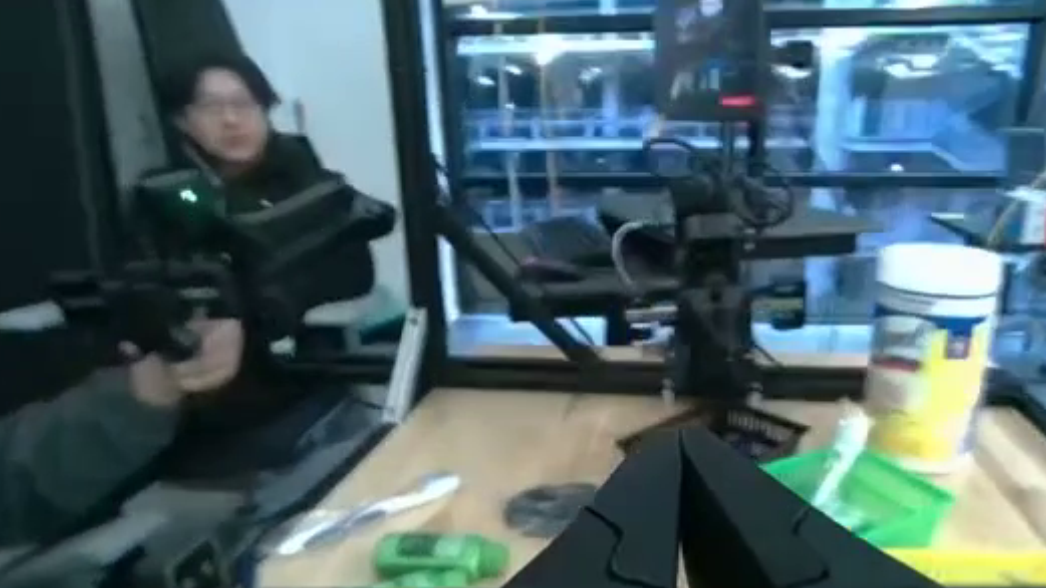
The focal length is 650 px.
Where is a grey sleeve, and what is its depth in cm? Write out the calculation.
Location: (55, 454)
Opposite edges: (46, 404), (82, 510)
Size in the image = sqrt((82 - 46)^2 + (510 - 404)^2) = 112 px
Physical size: about 12.9 cm
Distance from the camera = focal length * physical size / size in the image = 650 * 12.9 / 112 = 74.9 cm
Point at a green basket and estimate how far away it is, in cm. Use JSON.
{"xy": [902, 504], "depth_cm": 53.4}
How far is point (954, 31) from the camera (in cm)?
329.5
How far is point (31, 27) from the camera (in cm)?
216.8
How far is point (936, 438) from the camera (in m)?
0.630
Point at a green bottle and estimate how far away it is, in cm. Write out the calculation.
Location: (406, 550)
Opposite edges: (374, 555), (506, 558)
Size in the image = sqrt((506 - 374)^2 + (558 - 555)^2) = 132 px
Physical size: about 10.0 cm
Distance from the camera = focal length * physical size / size in the image = 650 * 10.0 / 132 = 49.2 cm
